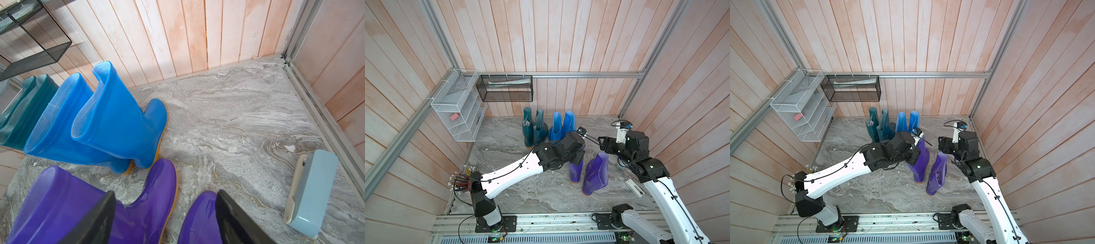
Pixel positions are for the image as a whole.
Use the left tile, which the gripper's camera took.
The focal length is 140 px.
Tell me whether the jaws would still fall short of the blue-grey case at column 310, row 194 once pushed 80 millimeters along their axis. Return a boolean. true
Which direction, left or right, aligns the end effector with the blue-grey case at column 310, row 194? It's right for the blue-grey case at column 310, row 194.
